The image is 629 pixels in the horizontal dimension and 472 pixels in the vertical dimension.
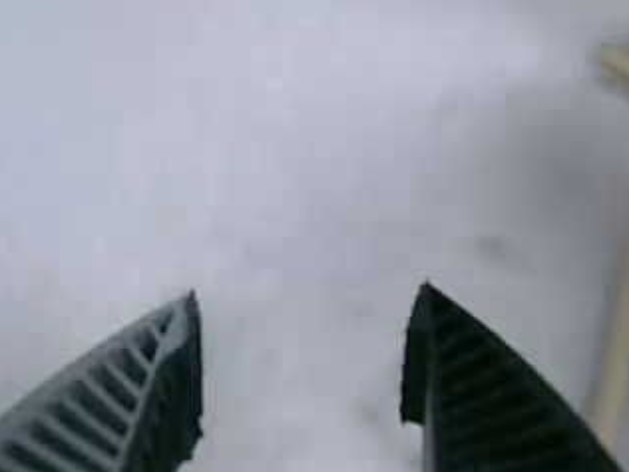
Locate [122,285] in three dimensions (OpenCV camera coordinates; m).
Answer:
(-0.050, 0.013, 0.235)

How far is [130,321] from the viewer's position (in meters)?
0.23

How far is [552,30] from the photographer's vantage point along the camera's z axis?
0.860ft

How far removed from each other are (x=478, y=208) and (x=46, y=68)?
0.15 meters

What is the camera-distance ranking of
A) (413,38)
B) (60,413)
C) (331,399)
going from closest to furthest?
(60,413) → (331,399) → (413,38)

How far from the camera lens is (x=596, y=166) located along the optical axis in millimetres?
235

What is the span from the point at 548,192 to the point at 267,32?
101mm

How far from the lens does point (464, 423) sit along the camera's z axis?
110 mm

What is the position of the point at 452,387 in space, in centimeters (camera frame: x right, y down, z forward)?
(1.7, 1.9, 11.8)

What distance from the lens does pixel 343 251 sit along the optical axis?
0.760 ft

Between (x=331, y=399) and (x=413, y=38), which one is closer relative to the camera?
(x=331, y=399)

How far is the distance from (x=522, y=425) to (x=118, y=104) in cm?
19.2

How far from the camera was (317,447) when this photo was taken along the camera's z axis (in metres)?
0.21

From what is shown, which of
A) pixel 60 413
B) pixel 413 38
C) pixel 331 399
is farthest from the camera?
pixel 413 38

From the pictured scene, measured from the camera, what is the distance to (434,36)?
267 millimetres

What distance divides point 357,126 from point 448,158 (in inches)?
1.09

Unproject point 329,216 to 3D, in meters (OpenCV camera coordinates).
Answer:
(0.004, -0.005, 0.238)

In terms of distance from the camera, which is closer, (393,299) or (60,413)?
(60,413)

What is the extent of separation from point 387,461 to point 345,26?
5.29 inches

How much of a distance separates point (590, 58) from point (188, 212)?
0.12 metres

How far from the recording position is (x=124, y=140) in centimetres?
26.3

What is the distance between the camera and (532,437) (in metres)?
0.11
